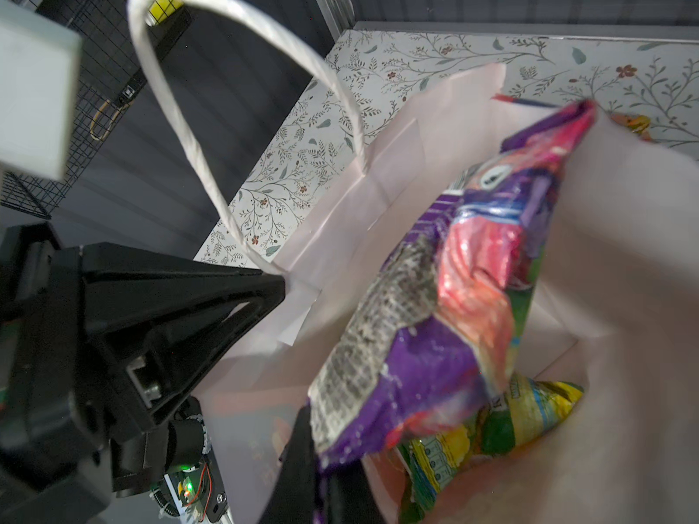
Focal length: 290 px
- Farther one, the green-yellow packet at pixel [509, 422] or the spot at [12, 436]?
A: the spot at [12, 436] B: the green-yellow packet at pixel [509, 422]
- B
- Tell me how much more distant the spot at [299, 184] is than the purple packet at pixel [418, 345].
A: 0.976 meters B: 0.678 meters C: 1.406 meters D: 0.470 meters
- D
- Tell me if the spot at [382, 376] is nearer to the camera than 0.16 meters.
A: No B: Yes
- B
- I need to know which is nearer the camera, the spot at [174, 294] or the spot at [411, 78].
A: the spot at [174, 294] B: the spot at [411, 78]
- A
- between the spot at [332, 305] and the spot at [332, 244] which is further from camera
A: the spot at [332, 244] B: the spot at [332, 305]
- B
